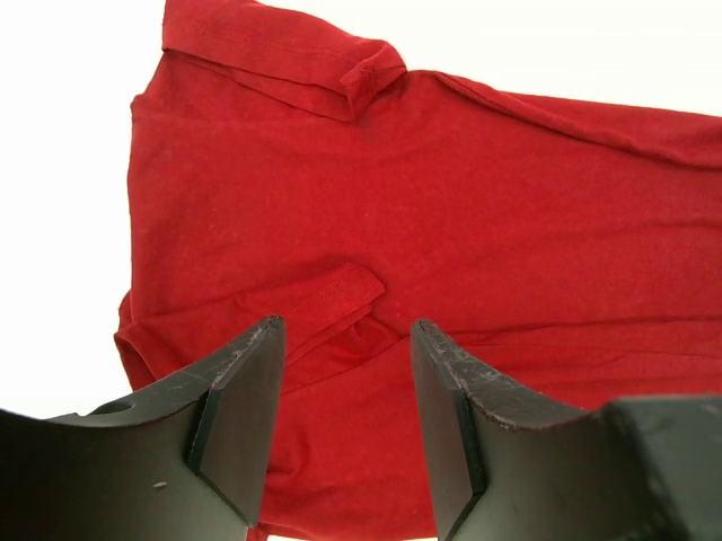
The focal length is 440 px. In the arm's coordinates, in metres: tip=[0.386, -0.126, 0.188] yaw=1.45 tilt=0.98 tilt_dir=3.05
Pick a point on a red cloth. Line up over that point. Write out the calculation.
Red cloth: pixel (342, 192)
Where the gripper would land: (369, 320)
Gap right in the picture ≈ -0.019 m
Gap up in the picture ≈ 0.092 m
Picture right, in the arm's axes = (cos(yaw), sin(yaw)) = (cos(1.45), sin(1.45)) = (0.121, 0.993)
Picture up, in the arm's axes = (-sin(yaw), cos(yaw)) = (-0.993, 0.121)
Move = gap right · picture right + gap up · picture up = -0.019 · (0.121, 0.993) + 0.092 · (-0.993, 0.121) = (-0.094, -0.008) m
Target = tip + move = (0.386, -0.126) + (-0.094, -0.008) = (0.292, -0.134) m
Distance to move = √((-0.094)² + (-0.008)²) = 0.094 m
Lined up already (within 0.02 m)? 0.094 ≥ 0.02, so no
